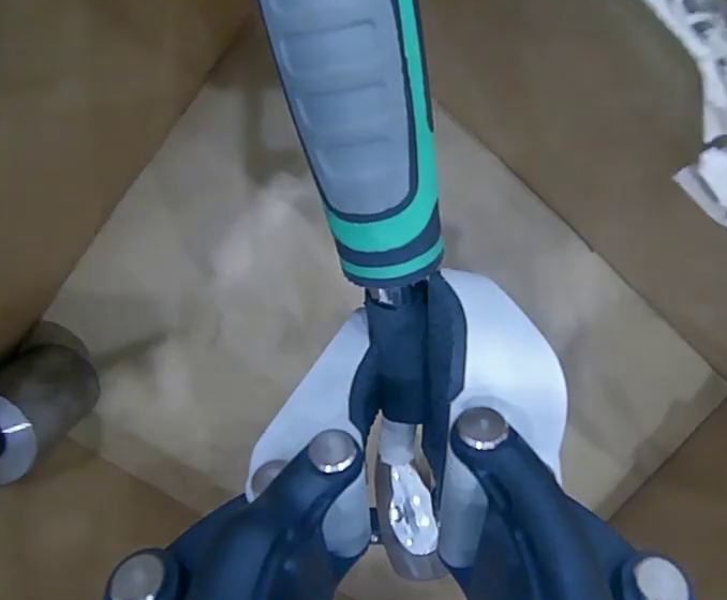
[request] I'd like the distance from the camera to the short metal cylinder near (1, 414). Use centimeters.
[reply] 19.6 centimeters.
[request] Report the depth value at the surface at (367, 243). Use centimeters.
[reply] 9.9 centimeters.
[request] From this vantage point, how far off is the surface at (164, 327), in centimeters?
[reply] 24.1 centimeters.
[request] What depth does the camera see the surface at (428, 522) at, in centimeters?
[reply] 12.1 centimeters.
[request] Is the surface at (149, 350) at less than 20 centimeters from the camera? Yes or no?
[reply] No.
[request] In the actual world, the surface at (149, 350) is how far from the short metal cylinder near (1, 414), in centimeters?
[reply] 6.0 centimeters.
